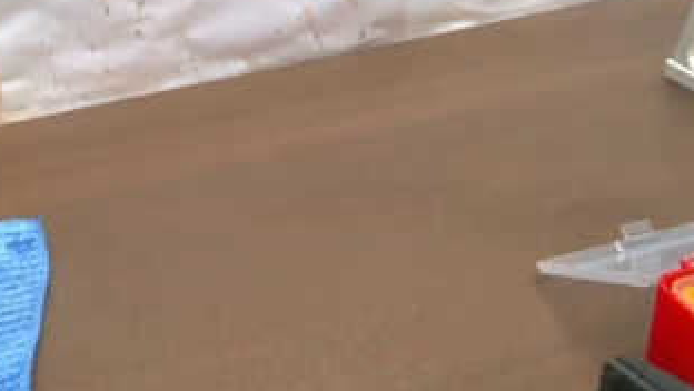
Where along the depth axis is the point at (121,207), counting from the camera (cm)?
45.1 cm
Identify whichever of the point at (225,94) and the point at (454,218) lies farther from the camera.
The point at (225,94)
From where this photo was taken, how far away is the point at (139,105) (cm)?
57.5 cm
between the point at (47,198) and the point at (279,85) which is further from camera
The point at (279,85)
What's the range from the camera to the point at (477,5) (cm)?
66.5 cm
